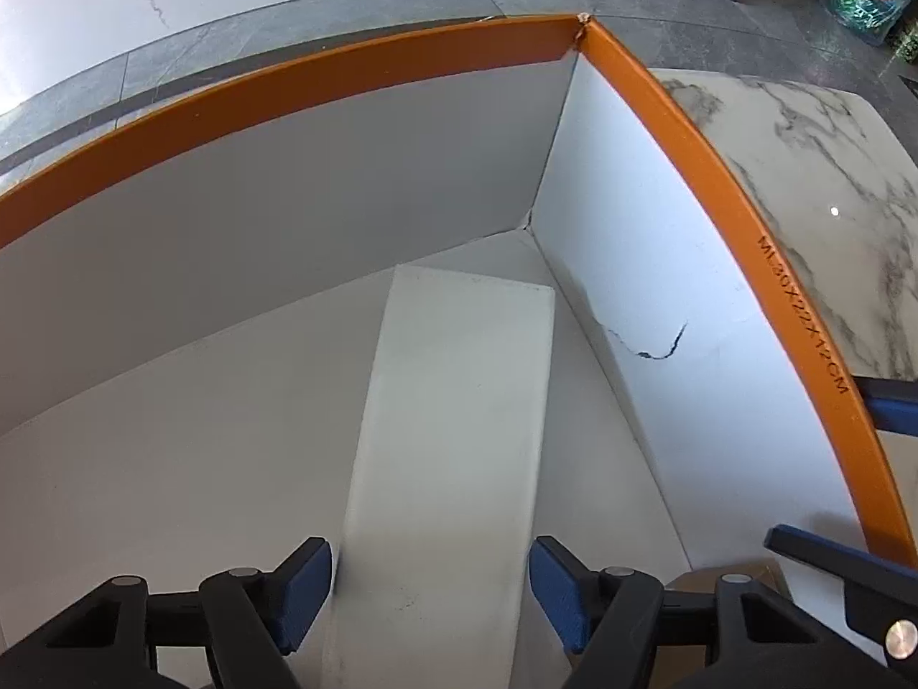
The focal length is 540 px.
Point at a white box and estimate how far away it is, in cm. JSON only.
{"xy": [452, 445], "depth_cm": 14.9}
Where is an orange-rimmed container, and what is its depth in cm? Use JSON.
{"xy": [718, 179], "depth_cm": 10.6}
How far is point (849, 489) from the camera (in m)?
0.100
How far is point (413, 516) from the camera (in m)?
0.143
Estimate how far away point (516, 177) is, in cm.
18.3
